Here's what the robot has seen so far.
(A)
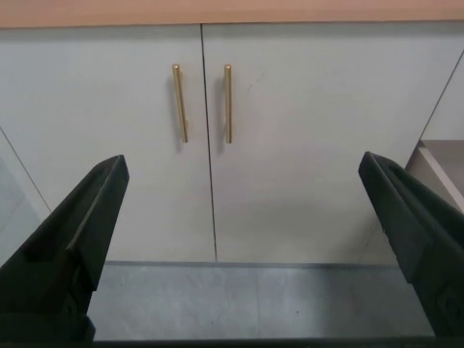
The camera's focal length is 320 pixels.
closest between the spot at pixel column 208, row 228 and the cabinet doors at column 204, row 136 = cabinet doors at column 204, row 136
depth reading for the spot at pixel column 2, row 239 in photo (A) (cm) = 66.9
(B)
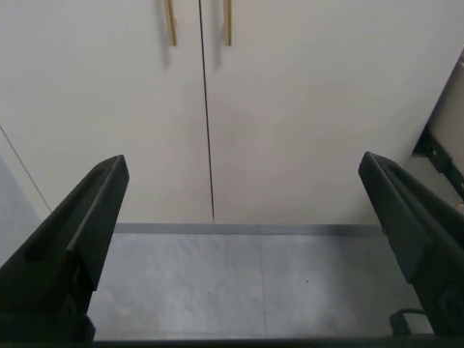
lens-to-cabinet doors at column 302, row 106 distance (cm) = 58.9
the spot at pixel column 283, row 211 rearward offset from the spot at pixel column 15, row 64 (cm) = 27.8
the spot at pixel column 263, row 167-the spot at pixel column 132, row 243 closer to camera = spot at pixel column 263, row 167
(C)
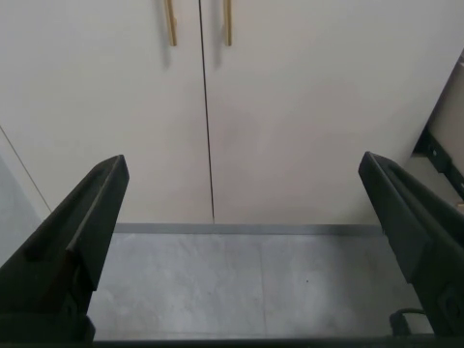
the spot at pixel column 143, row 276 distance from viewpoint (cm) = 84.8
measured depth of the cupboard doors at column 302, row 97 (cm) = 57.4
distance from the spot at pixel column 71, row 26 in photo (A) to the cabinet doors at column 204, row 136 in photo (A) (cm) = 28.7
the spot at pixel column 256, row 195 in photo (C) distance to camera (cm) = 75.5
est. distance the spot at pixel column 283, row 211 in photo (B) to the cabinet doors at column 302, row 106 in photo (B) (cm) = 30.3
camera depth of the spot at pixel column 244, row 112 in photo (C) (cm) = 59.6
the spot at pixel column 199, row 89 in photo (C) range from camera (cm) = 56.1
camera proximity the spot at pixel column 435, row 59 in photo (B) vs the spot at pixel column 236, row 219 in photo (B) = spot at pixel column 435, row 59 in photo (B)
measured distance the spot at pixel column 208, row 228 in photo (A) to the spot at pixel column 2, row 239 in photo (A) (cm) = 47.3
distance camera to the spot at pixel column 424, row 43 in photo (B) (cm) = 50.9
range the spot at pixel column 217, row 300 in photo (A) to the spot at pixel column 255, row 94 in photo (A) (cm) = 69.2
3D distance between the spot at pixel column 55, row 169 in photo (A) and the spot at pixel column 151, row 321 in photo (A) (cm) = 54.7
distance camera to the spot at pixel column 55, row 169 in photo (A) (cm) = 67.9
